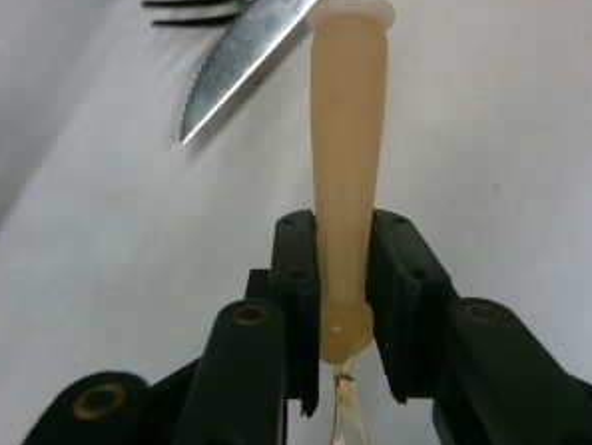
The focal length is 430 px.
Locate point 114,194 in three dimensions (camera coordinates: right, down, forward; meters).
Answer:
(-0.054, -0.008, 0.128)

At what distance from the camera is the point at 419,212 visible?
136 millimetres

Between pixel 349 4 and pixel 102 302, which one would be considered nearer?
pixel 349 4

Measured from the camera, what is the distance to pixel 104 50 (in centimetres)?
12.8

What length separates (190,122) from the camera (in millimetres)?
125

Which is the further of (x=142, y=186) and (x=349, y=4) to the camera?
(x=142, y=186)

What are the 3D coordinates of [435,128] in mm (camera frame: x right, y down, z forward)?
(45, -30, 137)

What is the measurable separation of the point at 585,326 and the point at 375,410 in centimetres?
7.6

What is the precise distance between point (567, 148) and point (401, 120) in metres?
0.057

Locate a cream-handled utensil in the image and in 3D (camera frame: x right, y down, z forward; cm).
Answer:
(345, 156), at (0.9, -1.2, 7.9)

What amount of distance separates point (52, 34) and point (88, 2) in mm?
14

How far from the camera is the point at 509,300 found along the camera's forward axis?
13.9 cm

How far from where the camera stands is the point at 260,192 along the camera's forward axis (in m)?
0.132

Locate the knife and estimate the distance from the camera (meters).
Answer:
(256,44), 0.127 meters

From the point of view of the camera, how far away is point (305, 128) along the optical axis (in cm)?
13.3

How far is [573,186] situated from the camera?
141 millimetres

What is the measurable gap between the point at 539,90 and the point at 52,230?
158mm

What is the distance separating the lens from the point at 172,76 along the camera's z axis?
130 millimetres
